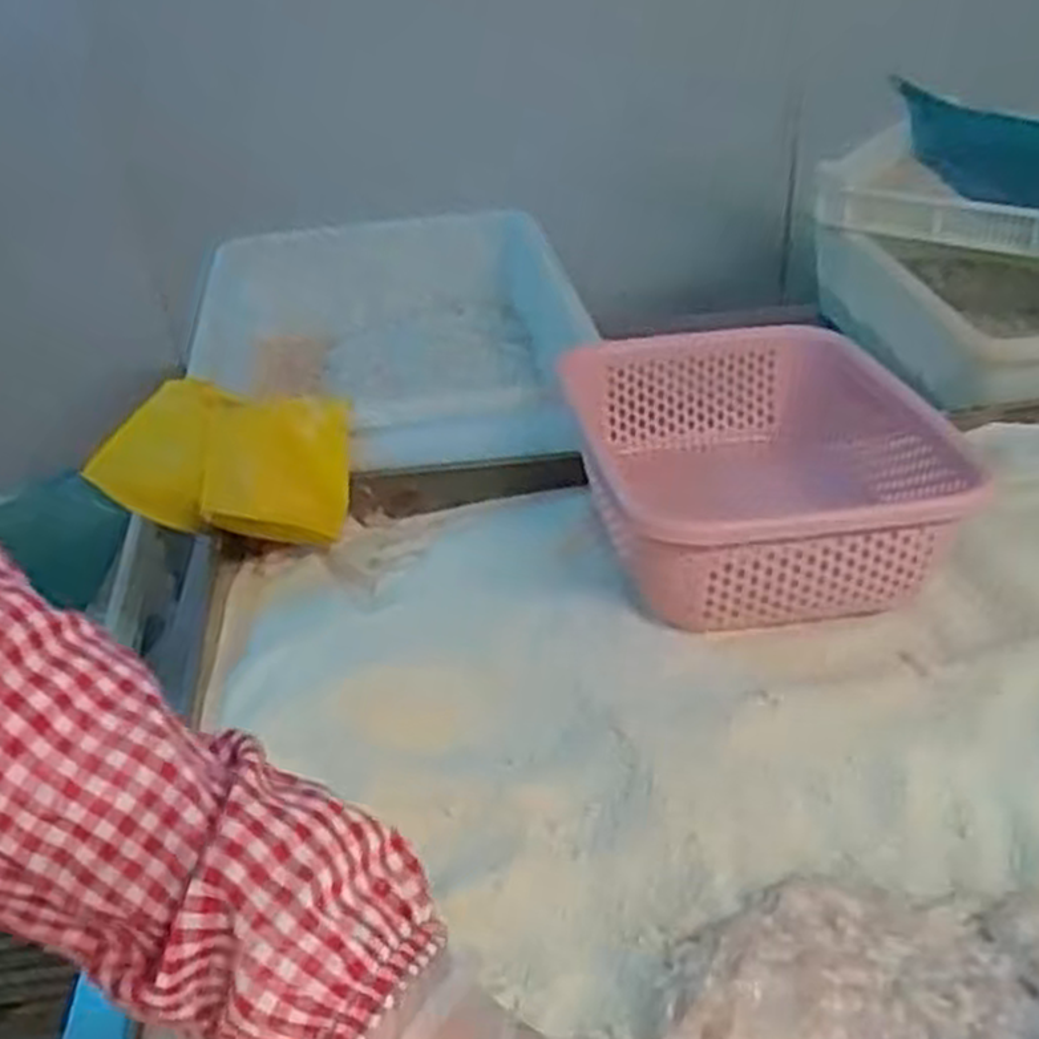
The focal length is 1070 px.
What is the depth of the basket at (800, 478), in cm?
74.3
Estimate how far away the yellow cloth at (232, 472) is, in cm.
78.3
